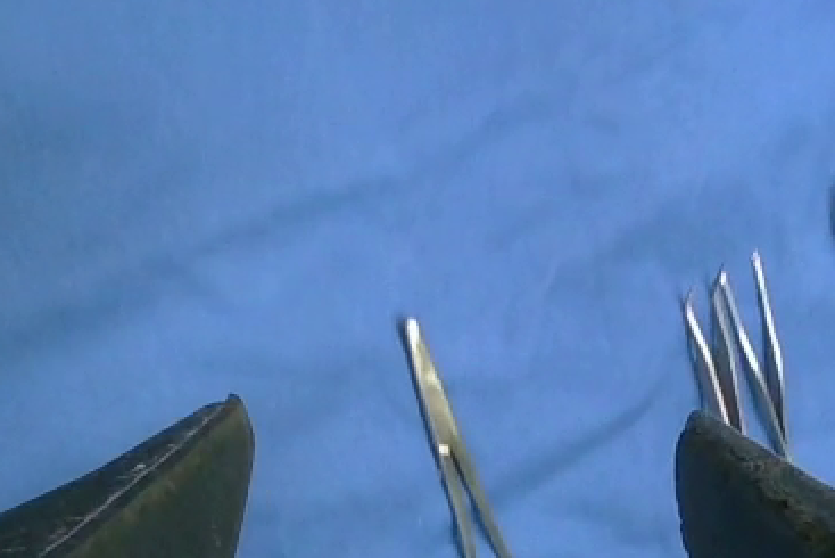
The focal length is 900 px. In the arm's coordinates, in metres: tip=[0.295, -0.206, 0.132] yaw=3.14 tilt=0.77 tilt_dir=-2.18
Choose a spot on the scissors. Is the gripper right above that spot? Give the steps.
Scissors: at (456, 468)
Spot straight below the gripper: (269, 289)
Error right in the image ≈ 0.057 m
Error up in the image ≈ -0.064 m
Image right, in the arm's axes = (cos(yaw), sin(yaw)) = (cos(3.14), sin(3.14)) = (-1.000, 0.002)
Image up, in the arm's axes = (-sin(yaw), cos(yaw)) = (-0.002, -1.000)
Move = error right × image right + error up × image up = 0.057 × (-1.000, 0.002) + (-0.064) × (-0.002, -1.000) = (-0.057, 0.064) m
Goal = tip + move = (0.295, -0.206) + (-0.057, 0.064) = (0.238, -0.142) m
Distance to move = √((-0.057)² + 0.064²) = 0.086 m
Lined up (within 0.02 m)? 0.086 ≥ 0.02, so no
